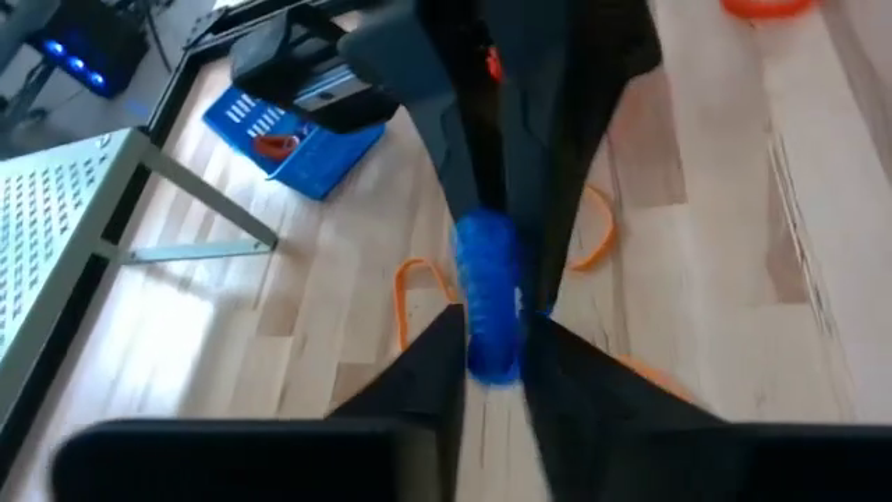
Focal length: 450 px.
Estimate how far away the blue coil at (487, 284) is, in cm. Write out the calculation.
True span ≈ 3.9 cm
Opposite edges: (484, 211), (492, 383)
Span in pixels = sqrt((492 - 484)^2 + (383 - 211)^2) = 172 px
Depth = focal length * true span / span in pixels = 450 * 3.9 / 172 = 10.2 cm
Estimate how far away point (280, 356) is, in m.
0.32
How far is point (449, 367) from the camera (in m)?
0.07
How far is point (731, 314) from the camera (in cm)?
22.0
